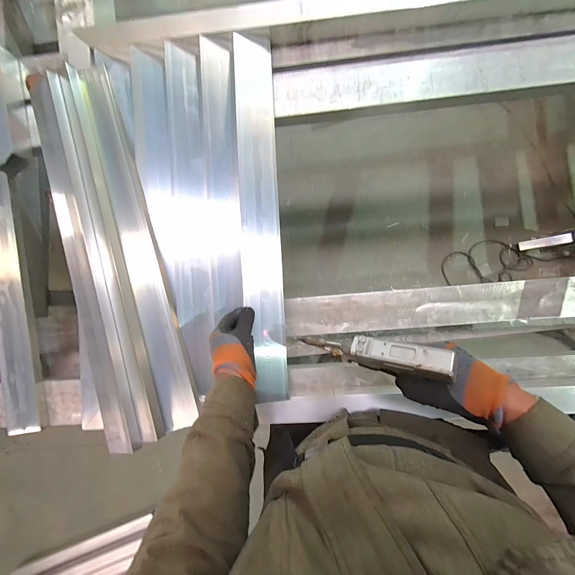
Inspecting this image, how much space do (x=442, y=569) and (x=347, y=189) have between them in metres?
1.349

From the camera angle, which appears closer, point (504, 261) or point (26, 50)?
point (26, 50)

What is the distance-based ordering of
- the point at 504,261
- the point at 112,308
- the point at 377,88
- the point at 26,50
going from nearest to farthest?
the point at 112,308, the point at 377,88, the point at 26,50, the point at 504,261

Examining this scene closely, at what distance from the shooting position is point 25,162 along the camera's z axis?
2.178 ft

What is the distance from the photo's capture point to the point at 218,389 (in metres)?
0.435

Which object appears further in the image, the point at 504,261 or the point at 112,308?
the point at 504,261

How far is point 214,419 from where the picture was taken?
1.332ft

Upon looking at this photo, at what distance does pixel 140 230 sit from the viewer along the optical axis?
0.583m

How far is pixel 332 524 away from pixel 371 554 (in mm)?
39

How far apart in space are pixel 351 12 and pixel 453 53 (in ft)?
0.768

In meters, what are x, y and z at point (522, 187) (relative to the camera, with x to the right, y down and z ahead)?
(1.086, -0.462, 1.348)

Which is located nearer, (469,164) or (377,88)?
(377,88)

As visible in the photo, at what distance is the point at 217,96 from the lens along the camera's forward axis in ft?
2.028

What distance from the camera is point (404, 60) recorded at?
0.630m

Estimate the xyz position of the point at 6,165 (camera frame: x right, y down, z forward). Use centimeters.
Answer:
(-60.8, -26.5, 63.3)

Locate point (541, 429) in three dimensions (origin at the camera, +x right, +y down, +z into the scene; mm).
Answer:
(292, 163, 335)

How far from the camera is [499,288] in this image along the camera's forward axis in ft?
2.383

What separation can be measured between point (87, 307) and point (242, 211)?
0.354 metres

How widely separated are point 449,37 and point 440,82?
3.83 inches

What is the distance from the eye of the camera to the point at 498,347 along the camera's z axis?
136.5cm

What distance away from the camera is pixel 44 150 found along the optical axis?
59.6 cm

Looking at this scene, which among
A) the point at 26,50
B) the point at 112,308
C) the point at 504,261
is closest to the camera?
the point at 112,308

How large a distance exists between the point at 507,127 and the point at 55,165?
177.8cm
